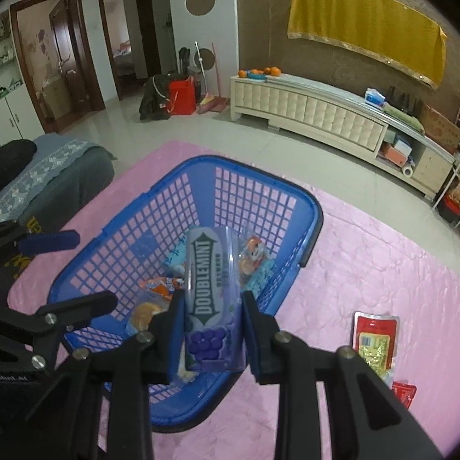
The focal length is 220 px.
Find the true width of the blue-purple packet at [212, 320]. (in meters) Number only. 0.03
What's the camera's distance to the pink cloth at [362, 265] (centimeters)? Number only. 29
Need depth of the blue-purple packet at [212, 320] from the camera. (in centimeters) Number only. 10
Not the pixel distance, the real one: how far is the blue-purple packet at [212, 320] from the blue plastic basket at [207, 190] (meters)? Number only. 0.22
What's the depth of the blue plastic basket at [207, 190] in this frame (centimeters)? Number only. 29
